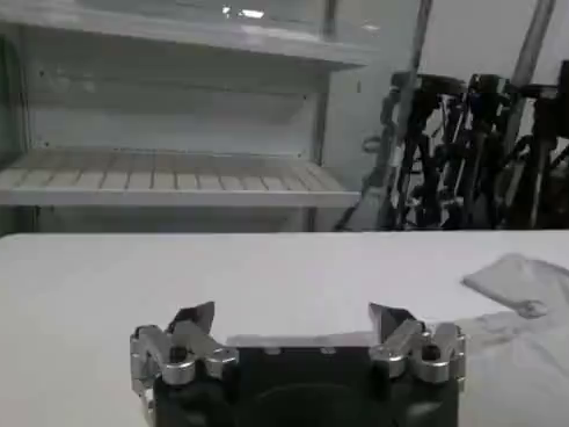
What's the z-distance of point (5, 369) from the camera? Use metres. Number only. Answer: 0.284
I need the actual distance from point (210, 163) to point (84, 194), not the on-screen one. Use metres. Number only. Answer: 0.411
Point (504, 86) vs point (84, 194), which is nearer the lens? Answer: point (84, 194)
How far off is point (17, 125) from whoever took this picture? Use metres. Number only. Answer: 1.047
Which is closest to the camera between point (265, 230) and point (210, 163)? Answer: point (210, 163)
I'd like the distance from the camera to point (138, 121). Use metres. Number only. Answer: 1.159
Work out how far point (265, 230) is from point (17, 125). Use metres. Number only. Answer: 0.818
